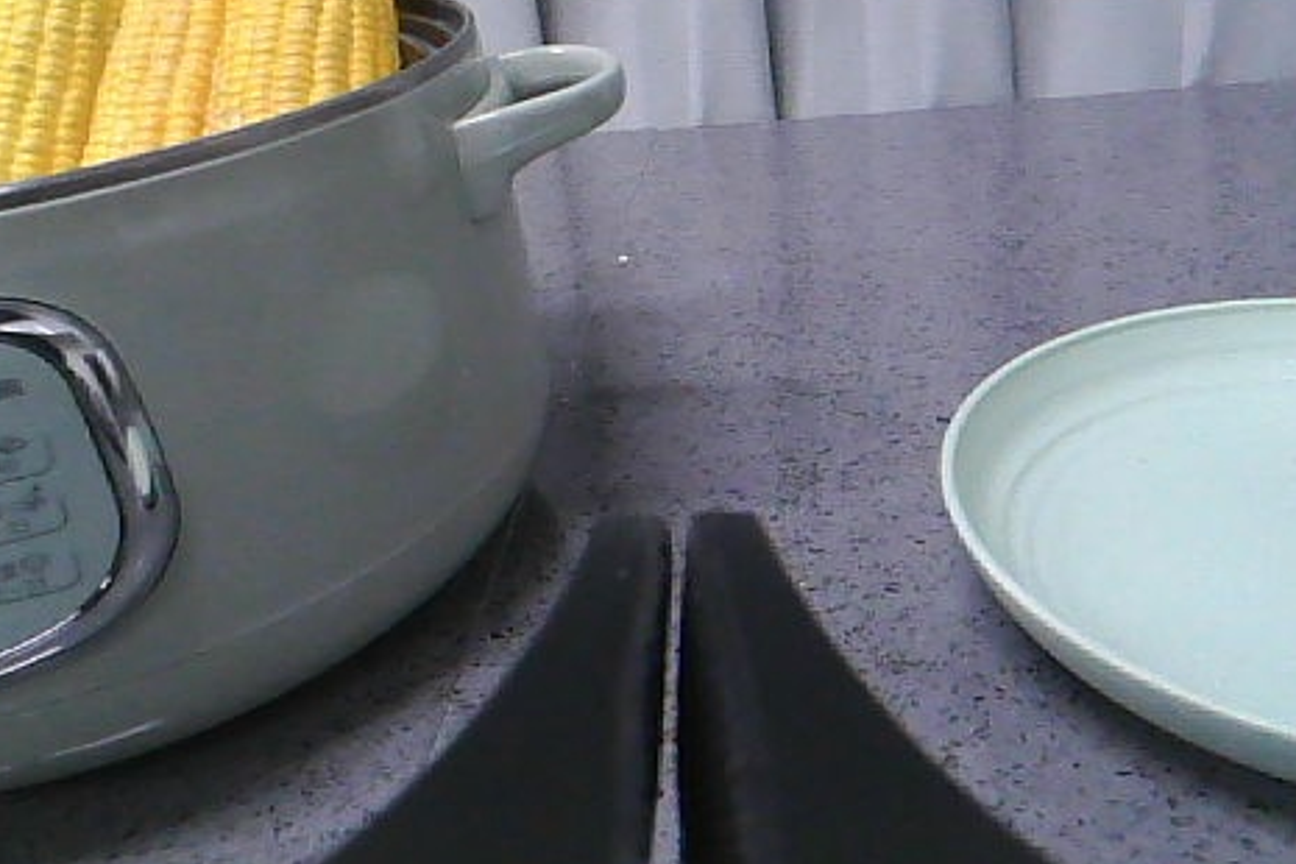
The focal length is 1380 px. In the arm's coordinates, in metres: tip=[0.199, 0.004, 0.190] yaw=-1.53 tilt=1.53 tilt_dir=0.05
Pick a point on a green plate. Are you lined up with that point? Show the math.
Green plate: pixel (1294, 539)
Spot straight below the gripper: below the picture
Error right in the picture ≈ 0.134 m
Error up in the picture ≈ 0.176 m
Picture right, in the arm's axes = (cos(yaw), sin(yaw)) = (cos(-1.53), sin(-1.53)) = (0.041, -0.999)
Picture up, in the arm's axes = (-sin(yaw), cos(yaw)) = (0.999, 0.041)
Move = error right × picture right + error up × picture up = 0.134 × (0.041, -0.999) + 0.176 × (0.999, 0.041) = (0.181, -0.127) m
Goal = tip + move = (0.199, 0.004) + (0.181, -0.127) = (0.380, -0.123) m
Length of the move = √(0.181² + (-0.127)²) = 0.221 m
Lined up (within 0.02 m)? 0.221 ≥ 0.02, so no
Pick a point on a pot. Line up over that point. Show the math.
Pot: pixel (321, 402)
Spot straight below the gripper: below the picture
Error right in the picture ≈ -0.077 m
Error up in the picture ≈ 0.151 m
Picture right, in the arm's axes = (cos(yaw), sin(yaw)) = (cos(-1.53), sin(-1.53)) = (0.041, -0.999)
Picture up, in the arm's axes = (-sin(yaw), cos(yaw)) = (0.999, 0.041)
Move = error right × picture right + error up × picture up = -0.077 × (0.041, -0.999) + 0.151 × (0.999, 0.041) = (0.148, 0.083) m
Goal = tip + move = (0.199, 0.004) + (0.148, 0.083) = (0.347, 0.087) m
Length of the move = √(0.148² + 0.083²) = 0.170 m
Lined up already (within 0.02 m)? 0.170 ≥ 0.02, so no
